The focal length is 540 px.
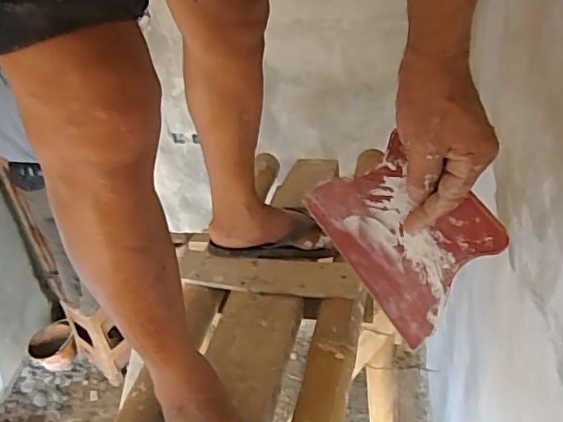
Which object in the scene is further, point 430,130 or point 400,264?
point 400,264

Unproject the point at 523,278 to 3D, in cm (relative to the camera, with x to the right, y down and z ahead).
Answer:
(42.6, 11.8, 95.2)

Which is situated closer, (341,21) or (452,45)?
(452,45)

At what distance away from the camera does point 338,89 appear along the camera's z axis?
239.6 cm

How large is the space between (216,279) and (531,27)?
25.58 inches

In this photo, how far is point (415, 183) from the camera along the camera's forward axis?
1.432 feet

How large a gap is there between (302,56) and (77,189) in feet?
6.655

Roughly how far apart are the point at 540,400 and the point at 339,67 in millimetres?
1771

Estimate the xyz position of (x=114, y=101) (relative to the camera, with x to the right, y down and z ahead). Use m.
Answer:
(-0.120, -0.079, 0.391)

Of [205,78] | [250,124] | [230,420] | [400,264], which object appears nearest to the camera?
[400,264]

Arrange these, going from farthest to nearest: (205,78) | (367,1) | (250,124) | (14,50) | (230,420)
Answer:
(367,1)
(250,124)
(205,78)
(230,420)
(14,50)

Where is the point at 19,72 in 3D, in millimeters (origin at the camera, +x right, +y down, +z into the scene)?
(-185, -98, 383)

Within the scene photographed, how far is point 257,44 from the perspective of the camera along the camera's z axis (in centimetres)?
71.5

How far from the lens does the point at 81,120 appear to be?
1.294 ft

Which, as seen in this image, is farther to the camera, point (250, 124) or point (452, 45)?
point (250, 124)

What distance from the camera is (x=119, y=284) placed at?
0.495m

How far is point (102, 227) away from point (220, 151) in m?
0.379

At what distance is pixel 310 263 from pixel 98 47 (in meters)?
0.614

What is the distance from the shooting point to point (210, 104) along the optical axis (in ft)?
2.483

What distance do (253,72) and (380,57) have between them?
2048mm

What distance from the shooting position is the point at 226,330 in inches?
32.86

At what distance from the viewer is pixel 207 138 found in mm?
808

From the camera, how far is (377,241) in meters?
0.485
